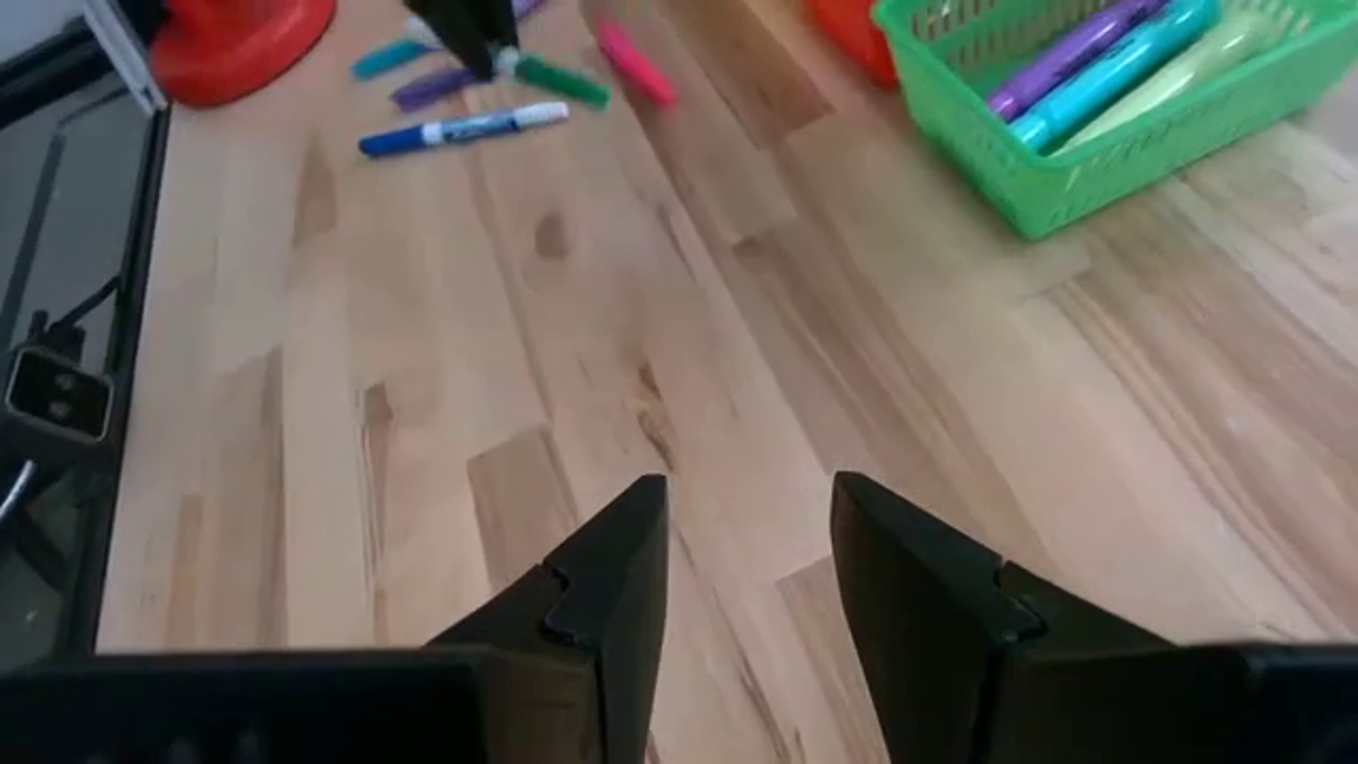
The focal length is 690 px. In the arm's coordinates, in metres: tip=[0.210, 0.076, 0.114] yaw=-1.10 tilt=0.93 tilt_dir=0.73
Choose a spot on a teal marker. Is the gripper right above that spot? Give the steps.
Teal marker: at (1168, 32)
Where the gripper would land: (856, 636)
Offset right in the image ≈ 0.152 m
Offset up in the image ≈ 0.222 m
Image right, in the arm's axes = (cos(yaw), sin(yaw)) = (cos(-1.10), sin(-1.10)) = (0.454, -0.891)
Image up, in the arm's axes = (-sin(yaw), cos(yaw)) = (0.891, 0.454)
Move = offset right * image right + offset up * image up = 0.152 * (0.454, -0.891) + 0.222 * (0.891, 0.454) = (0.267, -0.035) m
Goal = tip + move = (0.210, 0.076) + (0.267, -0.035) = (0.477, 0.041) m
Distance to move = sqrt(0.267^2 + (-0.035)^2) = 0.269 m
Lined up (within 0.02 m)? 0.269 >= 0.02, so no
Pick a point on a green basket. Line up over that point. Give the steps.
Green basket: at (964, 41)
Where the gripper would land: (856, 636)
Offset right in the image ≈ 0.077 m
Offset up in the image ≈ 0.235 m
Image right, in the arm's axes = (cos(yaw), sin(yaw)) = (cos(-1.10), sin(-1.10)) = (0.454, -0.891)
Image up, in the arm's axes = (-sin(yaw), cos(yaw)) = (0.891, 0.454)
Move = offset right * image right + offset up * image up = 0.077 * (0.454, -0.891) + 0.235 * (0.891, 0.454) = (0.244, 0.038) m
Goal = tip + move = (0.210, 0.076) + (0.244, 0.038) = (0.454, 0.114) m
Distance to move = sqrt(0.244^2 + 0.038^2) = 0.247 m
Already lined up (within 0.02 m)? 0.247 >= 0.02, so no
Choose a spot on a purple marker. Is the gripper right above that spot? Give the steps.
Purple marker: at (1091, 39)
Where the gripper would land: (856, 636)
Offset right in the image ≈ 0.127 m
Offset up in the image ≈ 0.229 m
Image right, in the arm's axes = (cos(yaw), sin(yaw)) = (cos(-1.10), sin(-1.10)) = (0.454, -0.891)
Image up, in the arm's axes = (-sin(yaw), cos(yaw)) = (0.891, 0.454)
Move = offset right * image right + offset up * image up = 0.127 * (0.454, -0.891) + 0.229 * (0.891, 0.454) = (0.262, -0.009) m
Goal = tip + move = (0.210, 0.076) + (0.262, -0.009) = (0.472, 0.067) m
Distance to move = sqrt(0.262^2 + (-0.009)^2) = 0.262 m
Lined up (within 0.02 m)? 0.262 >= 0.02, so no
